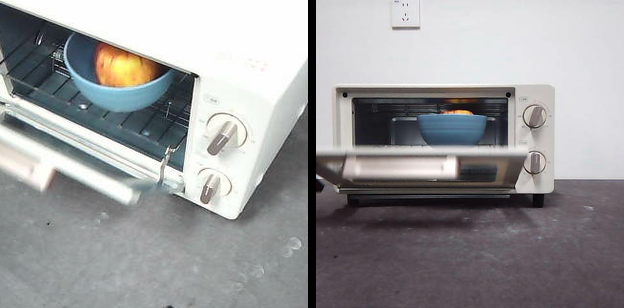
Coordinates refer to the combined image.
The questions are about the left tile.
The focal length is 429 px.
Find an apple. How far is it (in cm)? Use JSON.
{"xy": [124, 64], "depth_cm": 41.2}
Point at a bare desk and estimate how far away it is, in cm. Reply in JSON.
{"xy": [117, 268], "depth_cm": 47.9}
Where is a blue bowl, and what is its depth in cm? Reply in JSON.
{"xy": [121, 97], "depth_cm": 42.1}
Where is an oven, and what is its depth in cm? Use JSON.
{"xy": [251, 77], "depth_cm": 33.6}
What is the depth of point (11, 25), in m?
0.484
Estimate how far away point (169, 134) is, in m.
0.530
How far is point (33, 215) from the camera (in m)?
0.522
